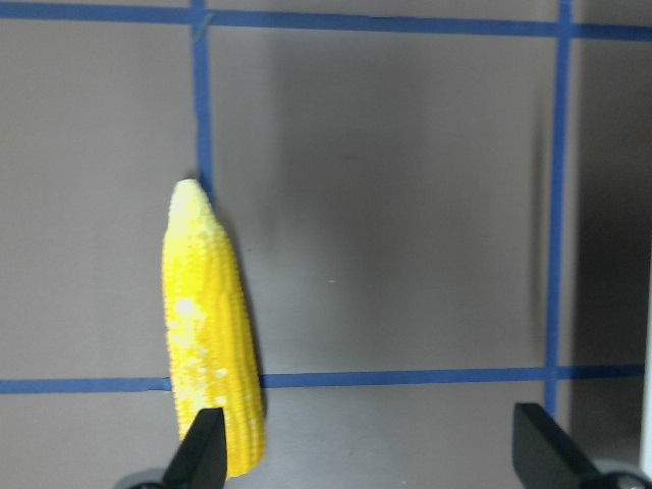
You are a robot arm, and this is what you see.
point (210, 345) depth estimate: 29.5 centimetres
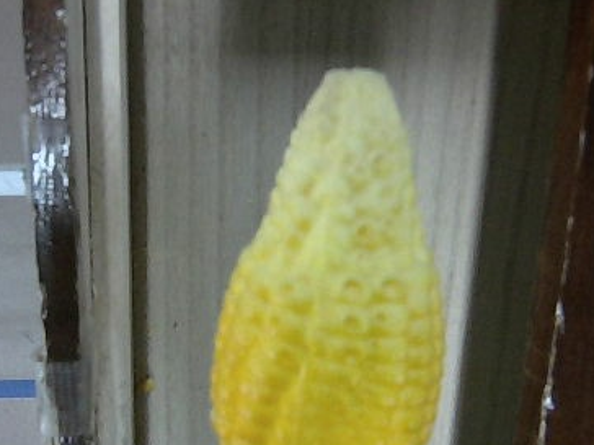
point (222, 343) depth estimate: 14.1 centimetres
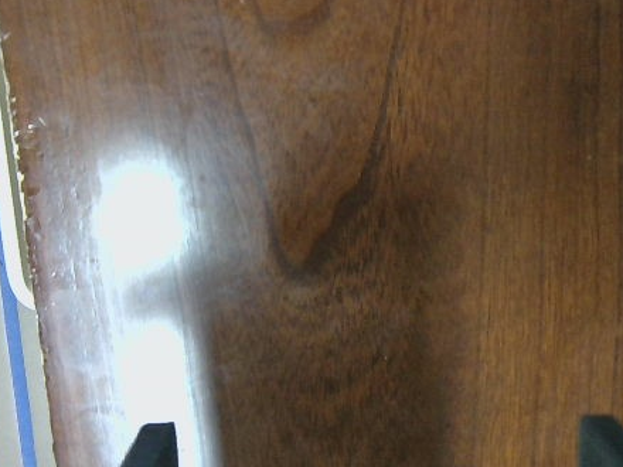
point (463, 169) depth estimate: 24.2 centimetres
